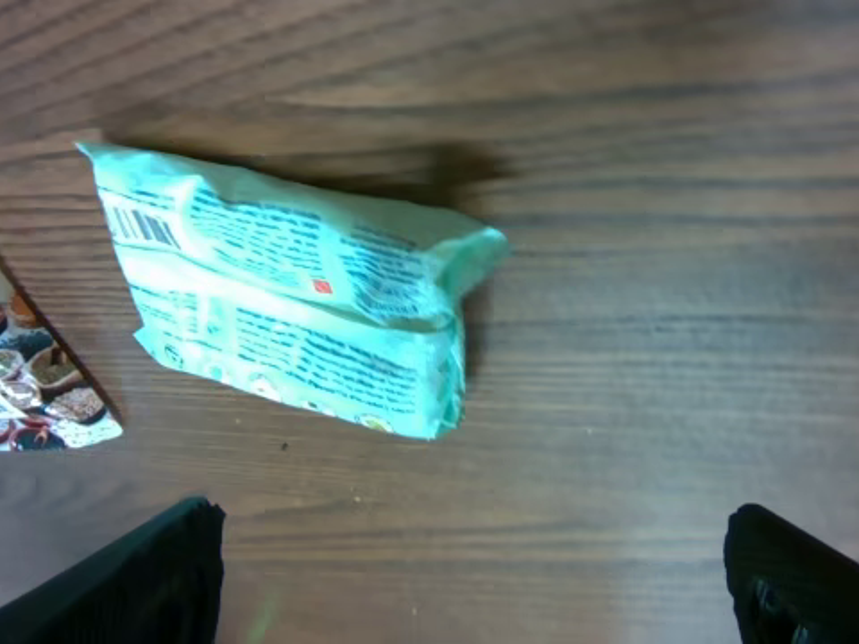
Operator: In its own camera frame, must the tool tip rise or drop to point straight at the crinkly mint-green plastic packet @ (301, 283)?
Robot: Up.
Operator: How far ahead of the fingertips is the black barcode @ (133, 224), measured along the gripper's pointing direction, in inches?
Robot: 3.5 inches.
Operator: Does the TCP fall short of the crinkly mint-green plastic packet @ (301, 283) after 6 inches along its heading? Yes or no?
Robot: No.
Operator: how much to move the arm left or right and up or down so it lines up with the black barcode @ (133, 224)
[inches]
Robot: Left by 4.0 inches, up by 1.1 inches.
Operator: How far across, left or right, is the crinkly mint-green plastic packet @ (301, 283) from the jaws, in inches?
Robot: Left by 2.0 inches.
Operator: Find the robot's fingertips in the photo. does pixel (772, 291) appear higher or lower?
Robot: Higher.
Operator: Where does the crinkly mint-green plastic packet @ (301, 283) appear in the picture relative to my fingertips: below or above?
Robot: Above.
